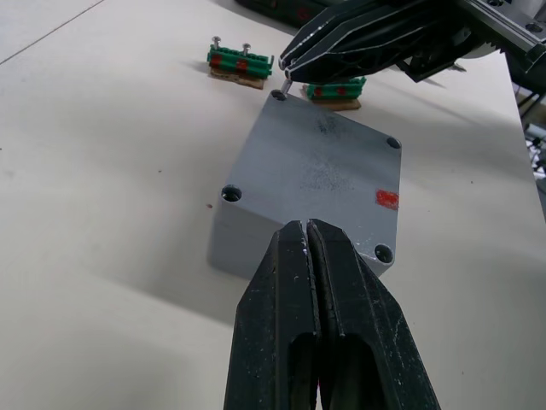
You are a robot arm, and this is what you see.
Query: Looking at this photo, what's the depth of point 371,301? Answer in a sentence.
Result: The depth of point 371,301 is 2.5 inches.
Query: Could you figure out which of point 476,173 and the box at 233,250 is farther away? Answer in a sentence.
Result: Depth comparison of point 476,173 and the box at 233,250: the farther is point 476,173.
Query: Determine the additional camera distance of point 62,283 over point 246,302. Answer in a sentence.
Result: Point 62,283 is more remote from the camera than point 246,302 by 3.1 inches.
Query: Point 183,78 vs point 20,269: is the first one farther from the camera? Write 1 for yes and 0 for no.
Result: 1
Query: What's the camera depth reading for point 70,287? Answer in a sentence.
Result: Relative to the camera, point 70,287 sits at a depth of 5.6 inches.
